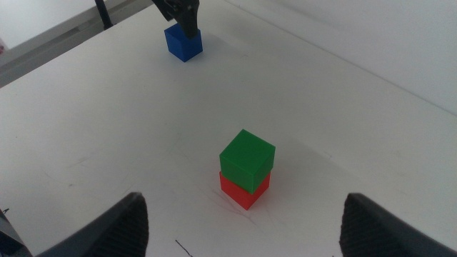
- Estimate the left/right move needed to align the gripper with the green cube located at (246, 158). Report lengths in centimeters.
- Measured sideways from the fingers, the position of the green cube located at (246, 158) is 1.4 centimeters right.
- my fingertips and the red cube located at (244, 188): how far apart, in centimeters?
- The gap between the jaw tips and the red cube located at (244, 188) is about 30.4 centimeters.
- Report the distance the green cube located at (246, 158) lies ahead of the fingertips along the gripper's heading. Report lengths in centimeters.
- Along the gripper's pointing direction, the green cube located at (246, 158) lies ahead of the fingertips by 24.6 centimeters.
